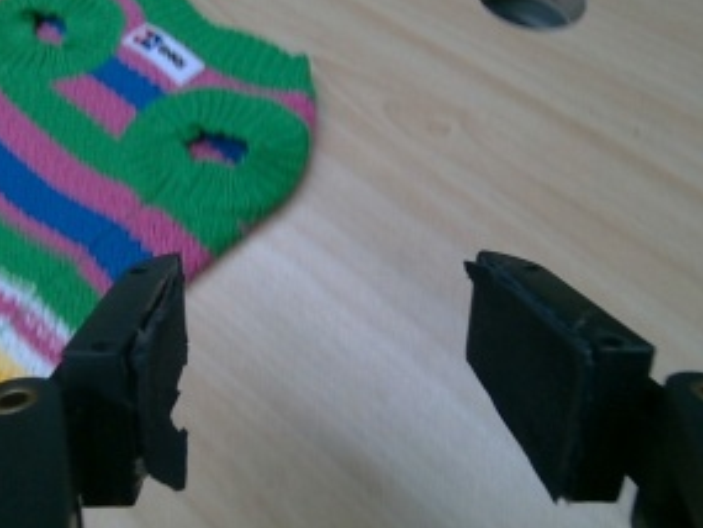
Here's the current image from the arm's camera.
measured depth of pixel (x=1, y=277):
17.2 cm
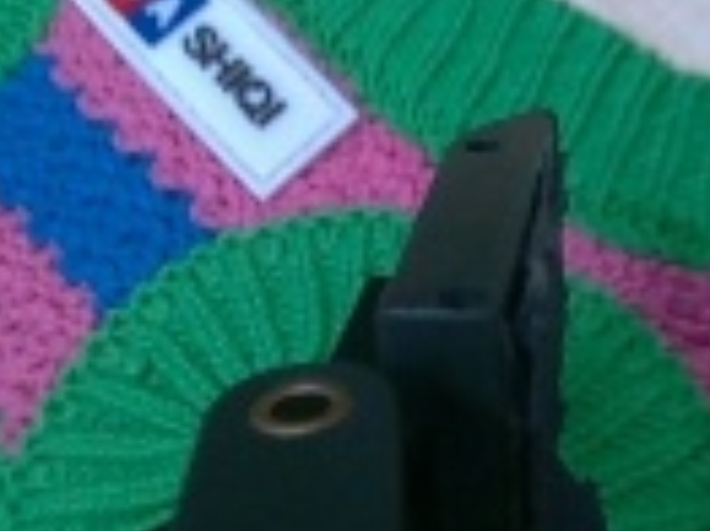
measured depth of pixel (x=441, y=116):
12.6 cm
